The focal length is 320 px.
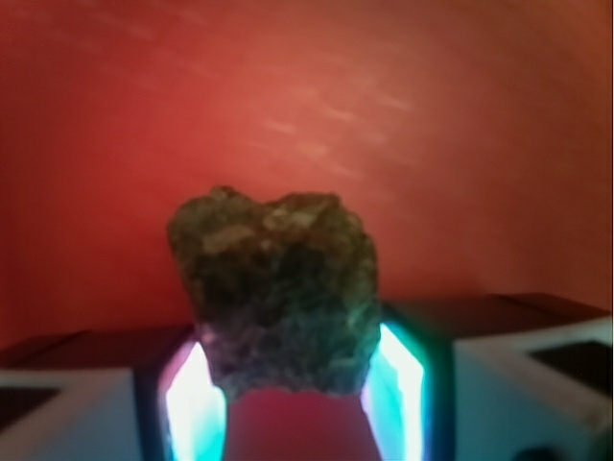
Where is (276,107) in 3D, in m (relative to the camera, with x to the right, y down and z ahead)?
(-0.003, -0.029, 0.072)

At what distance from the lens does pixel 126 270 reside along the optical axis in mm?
74

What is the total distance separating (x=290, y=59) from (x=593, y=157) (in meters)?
0.082

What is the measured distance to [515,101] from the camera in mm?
73

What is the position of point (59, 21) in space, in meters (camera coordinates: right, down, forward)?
(-0.056, -0.051, 0.068)

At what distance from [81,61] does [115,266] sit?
1.93 inches

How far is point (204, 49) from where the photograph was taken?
0.231 ft

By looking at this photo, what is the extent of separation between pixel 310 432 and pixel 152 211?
0.220 ft

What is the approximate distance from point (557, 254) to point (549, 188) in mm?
17

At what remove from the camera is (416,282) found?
0.248ft

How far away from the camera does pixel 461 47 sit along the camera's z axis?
72 mm

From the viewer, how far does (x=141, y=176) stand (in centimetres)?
7.3

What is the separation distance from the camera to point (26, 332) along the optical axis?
7.5 cm

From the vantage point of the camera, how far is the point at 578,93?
74 mm

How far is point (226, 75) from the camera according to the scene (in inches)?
2.80

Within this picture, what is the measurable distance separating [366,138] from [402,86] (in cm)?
1.5

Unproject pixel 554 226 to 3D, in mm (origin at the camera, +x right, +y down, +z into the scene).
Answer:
(67, -2, 76)

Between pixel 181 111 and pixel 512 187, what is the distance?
81 mm
